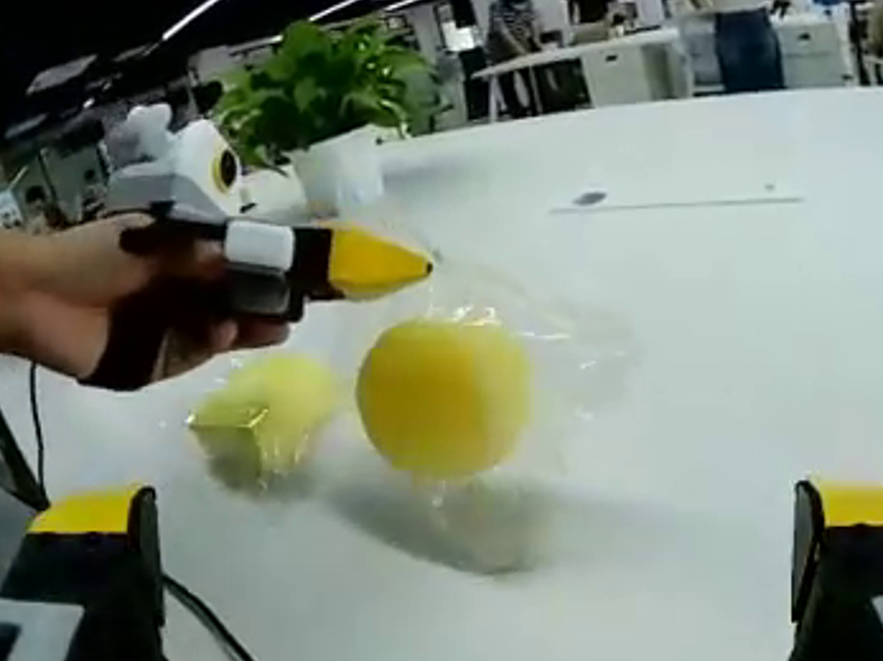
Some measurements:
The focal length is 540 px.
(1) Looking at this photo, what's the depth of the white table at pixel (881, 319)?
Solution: 28.5 cm.
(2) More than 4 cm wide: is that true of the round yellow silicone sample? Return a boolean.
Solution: True
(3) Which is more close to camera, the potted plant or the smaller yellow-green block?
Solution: The smaller yellow-green block.
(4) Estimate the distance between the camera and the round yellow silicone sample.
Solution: 24.1 cm.
